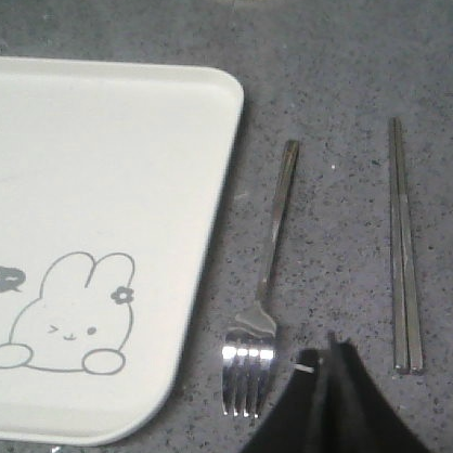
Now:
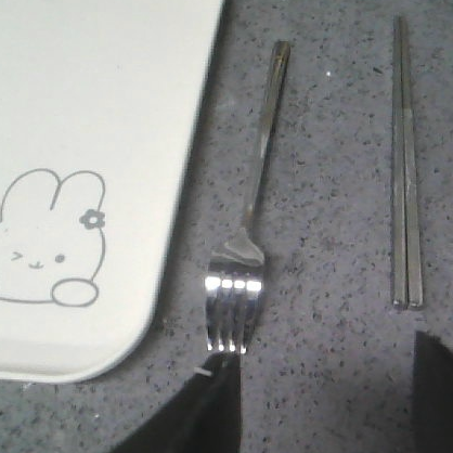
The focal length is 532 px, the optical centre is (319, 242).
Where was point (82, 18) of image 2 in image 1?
[119, 124]
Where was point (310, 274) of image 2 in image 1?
[318, 342]
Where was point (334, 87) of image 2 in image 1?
[338, 177]
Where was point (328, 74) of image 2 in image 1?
[333, 167]
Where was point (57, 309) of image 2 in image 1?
[87, 377]
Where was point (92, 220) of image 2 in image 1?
[122, 296]
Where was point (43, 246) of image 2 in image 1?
[77, 320]
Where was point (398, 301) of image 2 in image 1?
[399, 366]
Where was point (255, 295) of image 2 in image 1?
[267, 362]
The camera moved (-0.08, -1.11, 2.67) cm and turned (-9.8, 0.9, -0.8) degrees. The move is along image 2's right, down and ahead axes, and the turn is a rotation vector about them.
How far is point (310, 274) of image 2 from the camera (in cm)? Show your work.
In image 1: (318, 342)
Lens distortion: small
Without the rotation = (318, 342) rotated by (9.8, -0.9, 0.8) degrees = (309, 250)
Shift in y = 250 − 274 = -24 px
Pixels from centre = 250 − 242 = 8 px
Depth = (focal length × move down − pixels from centre × move ahead) / shift = (532 × (-1.11) − 8 × 2.67) / (-24) = (-590.52 − 21.36) / (-24) = -611.88 / (-24) = 25.5 cm
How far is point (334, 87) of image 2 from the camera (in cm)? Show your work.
In image 1: (338, 177)
Lens distortion: small
Without the rotation = (338, 177) rotated by (9.8, -0.9, 0.8) degrees = (332, 82)
Shift in y = 82 − 87 = -5 px, too small to triangulate
Depth ≈ 29.8 cm
